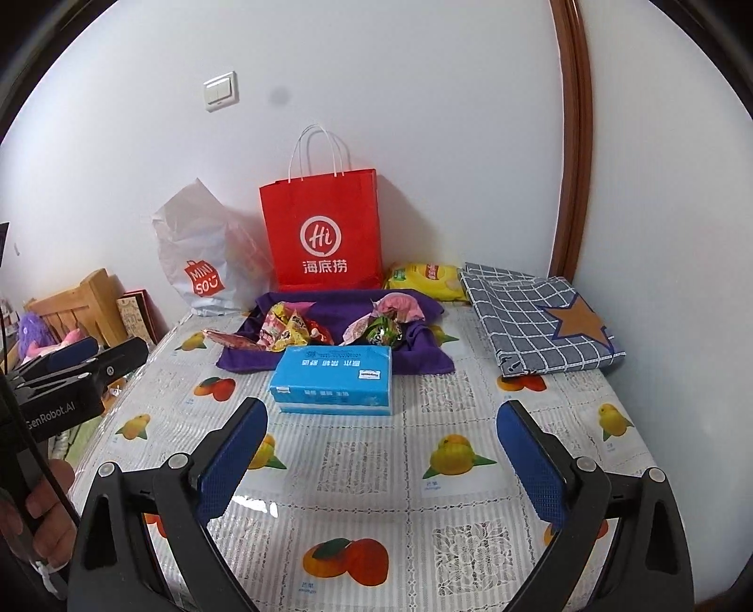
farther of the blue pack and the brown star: the brown star
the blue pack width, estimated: 9.2 centimetres
